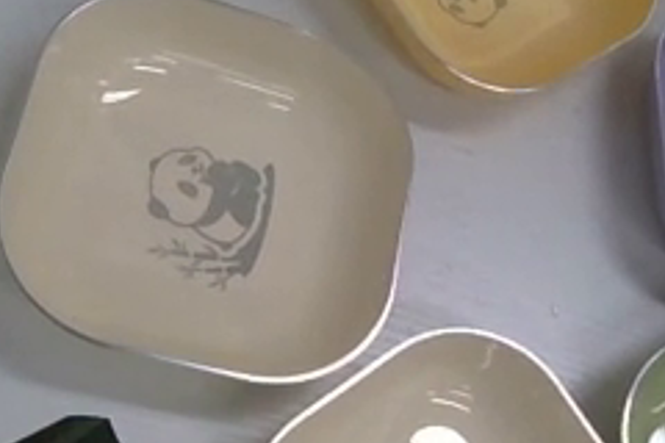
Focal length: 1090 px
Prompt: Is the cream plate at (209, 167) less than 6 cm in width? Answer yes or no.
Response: no

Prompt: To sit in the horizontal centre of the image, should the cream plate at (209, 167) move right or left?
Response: right

